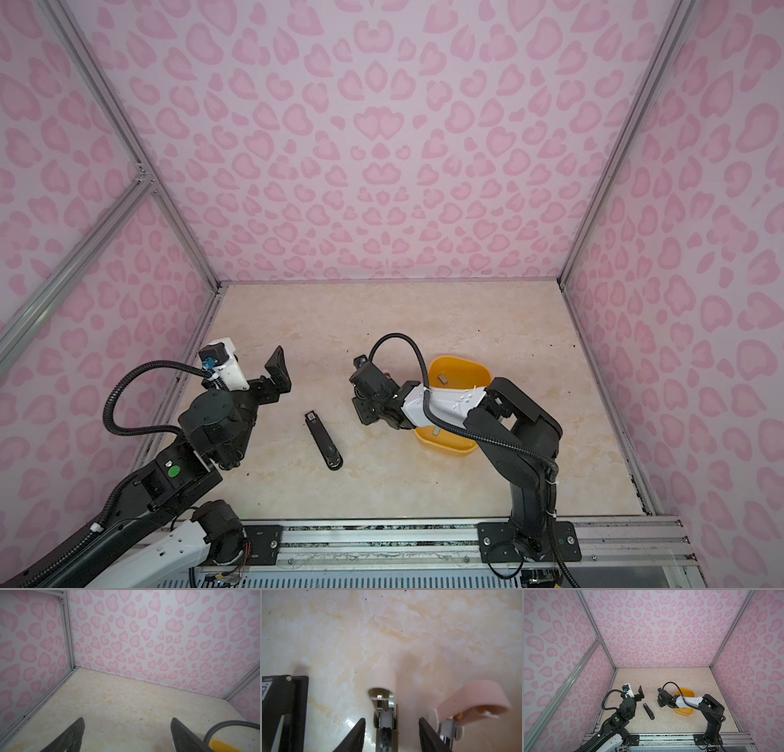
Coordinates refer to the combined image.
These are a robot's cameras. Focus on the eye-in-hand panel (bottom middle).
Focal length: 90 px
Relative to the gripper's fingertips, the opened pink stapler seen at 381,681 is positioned 0.6 cm to the left, 5.5 cm up and 1.0 cm back.
